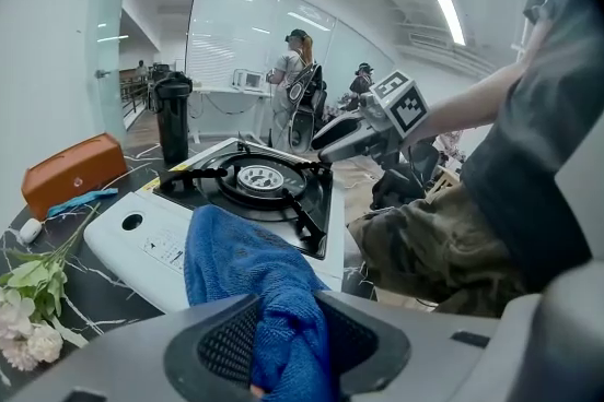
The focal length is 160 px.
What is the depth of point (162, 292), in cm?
9.7
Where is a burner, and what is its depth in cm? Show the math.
Pixel: (263, 180)
Opposite edges: (237, 179), (283, 179)
Apparent size = 283 - 237 = 46 px
Real size ≈ 6.5 cm
Depth = focal length * real size / apparent size = 160 * 6.5 / 46 = 22.6 cm
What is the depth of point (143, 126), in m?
2.36
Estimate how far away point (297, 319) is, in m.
0.09
